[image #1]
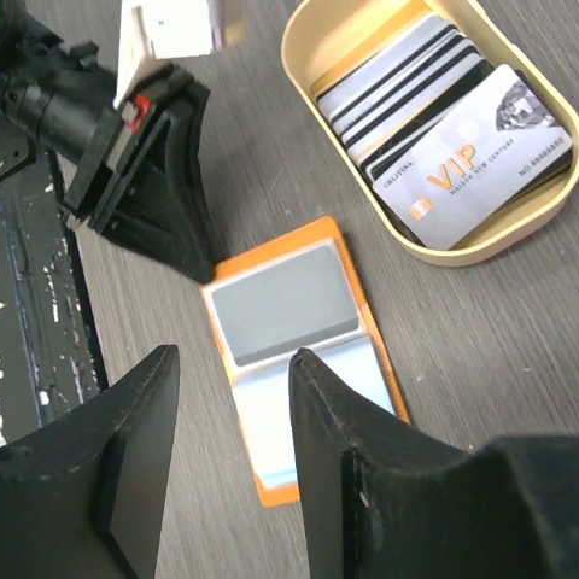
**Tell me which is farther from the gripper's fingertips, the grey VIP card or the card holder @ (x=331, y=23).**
card holder

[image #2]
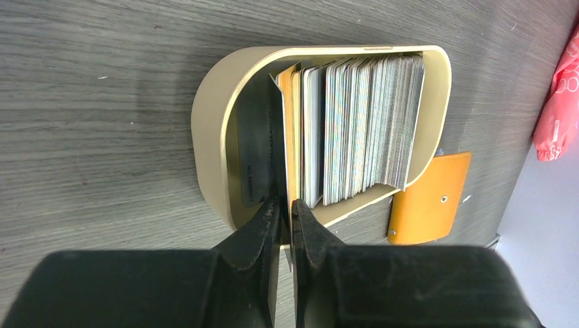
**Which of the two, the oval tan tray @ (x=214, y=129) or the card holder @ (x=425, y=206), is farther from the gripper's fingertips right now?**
card holder

